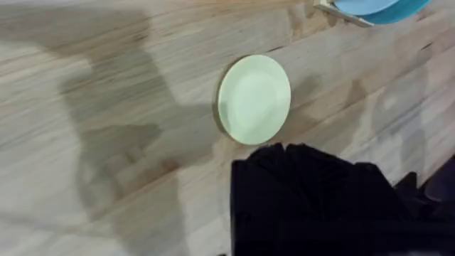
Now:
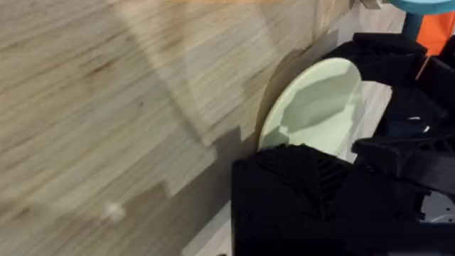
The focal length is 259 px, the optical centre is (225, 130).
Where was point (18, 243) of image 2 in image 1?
[107, 91]
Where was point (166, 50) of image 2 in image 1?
[166, 36]
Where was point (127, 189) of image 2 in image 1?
[146, 90]
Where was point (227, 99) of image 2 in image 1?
[204, 65]
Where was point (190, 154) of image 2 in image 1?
[179, 86]
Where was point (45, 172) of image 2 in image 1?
[117, 70]
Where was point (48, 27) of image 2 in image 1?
[124, 24]
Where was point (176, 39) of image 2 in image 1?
[171, 32]
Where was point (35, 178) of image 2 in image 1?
[114, 70]
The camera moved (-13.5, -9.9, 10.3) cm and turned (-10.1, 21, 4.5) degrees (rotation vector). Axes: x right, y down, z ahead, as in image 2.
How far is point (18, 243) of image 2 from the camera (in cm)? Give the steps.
Match in image 1: (107, 91)
Lens distortion: small
Corrected for the turn = (107, 91) rotated by (10.1, -21, -4.5) degrees = (-56, 39)
Shift in y = 39 - 243 = -204 px
Pixels from centre = 39 - 130 = -91 px
Depth = (focal length * move down - pixels from centre * move ahead) / shift = (259 * (-9.9) - (-91) * 10.3) / (-204) = (-2564.1 - (-937.3)) / (-204) = -1626.8 / (-204) = 8.0 cm
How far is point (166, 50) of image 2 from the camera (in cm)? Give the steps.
Match in image 1: (166, 36)
Lens distortion: small
Corrected for the turn = (166, 36) rotated by (10.1, -21, -4.5) degrees = (27, -34)
Shift in x = 27 - 166 = -139 px
Pixels from centre = 27 - 225 = -198 px
Depth = (focal length * move right - pixels from centre * move ahead) / shift = (259 * (-13.5) - (-198) * 10.3) / (-139) = (-3496.5 - (-2039.4)) / (-139) = -1457.1 / (-139) = 10.5 cm
